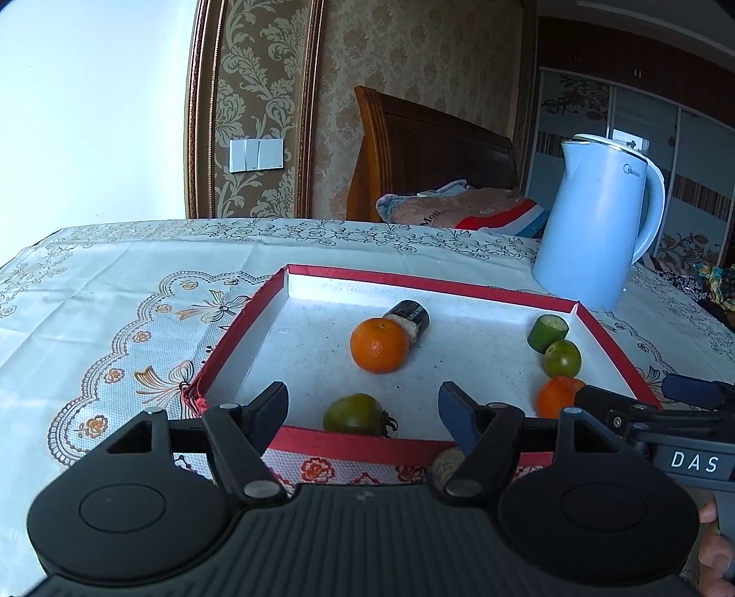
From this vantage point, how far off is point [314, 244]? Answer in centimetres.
Around 48.2 cm.
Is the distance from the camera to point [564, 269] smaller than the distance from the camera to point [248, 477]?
No
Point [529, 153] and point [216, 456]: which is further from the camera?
That's point [529, 153].
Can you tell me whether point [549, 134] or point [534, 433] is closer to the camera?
It looks like point [534, 433] is nearer.
